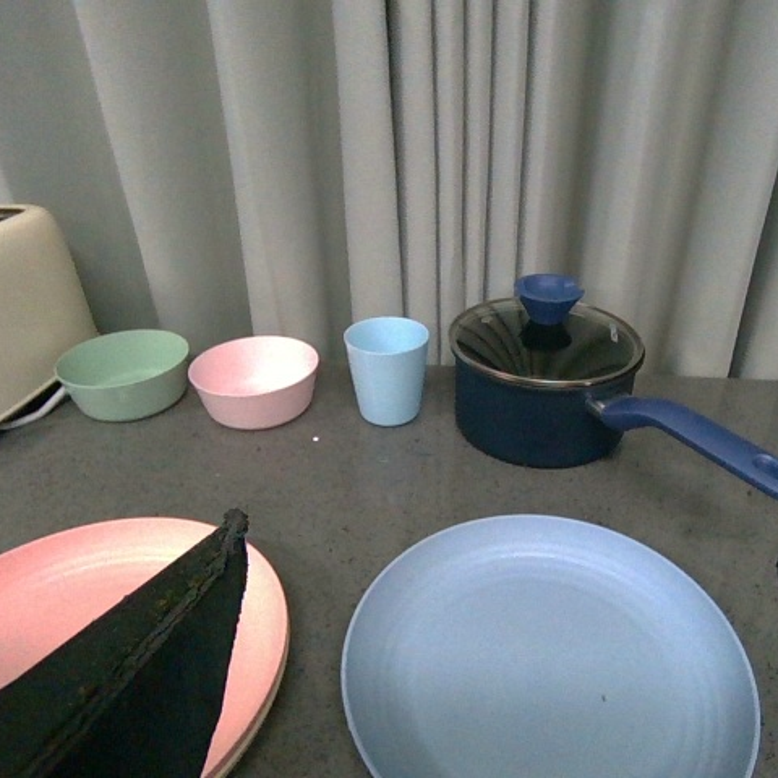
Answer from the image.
To be level with the pink plate at (12, 608), the gripper must still advance 20.1 centimeters.
Looking through the wrist camera, the vertical separation between the gripper's forward line and the pink plate at (12, 608) is 24.3 centimeters down.
The side of the gripper that the pink plate at (12, 608) is on is the left.
